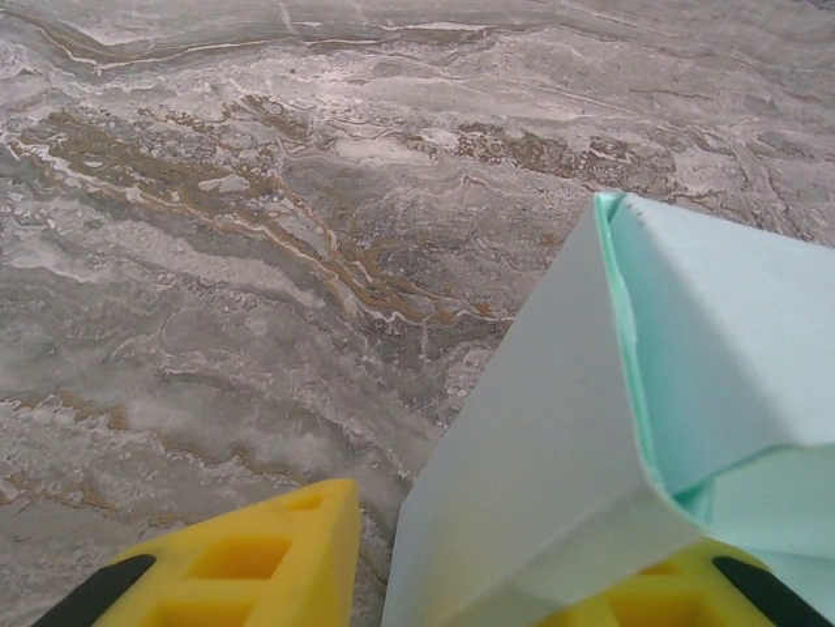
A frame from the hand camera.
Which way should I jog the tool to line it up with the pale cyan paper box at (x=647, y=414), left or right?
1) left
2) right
2
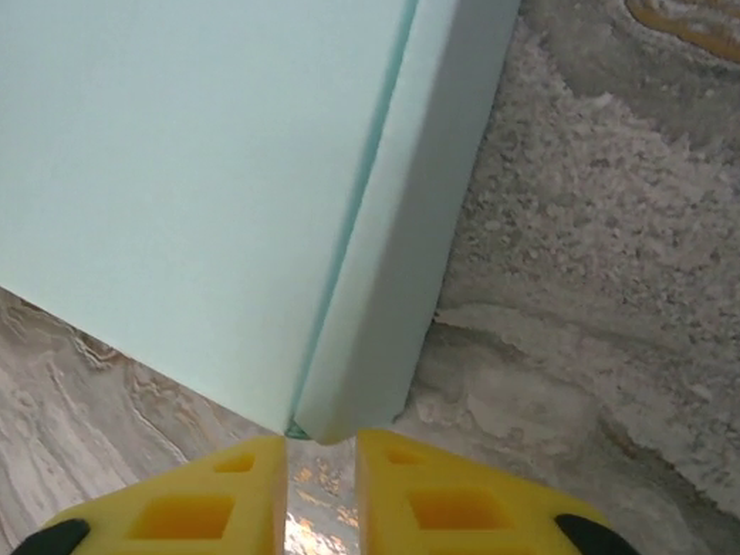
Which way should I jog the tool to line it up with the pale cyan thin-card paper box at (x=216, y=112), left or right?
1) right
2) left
2
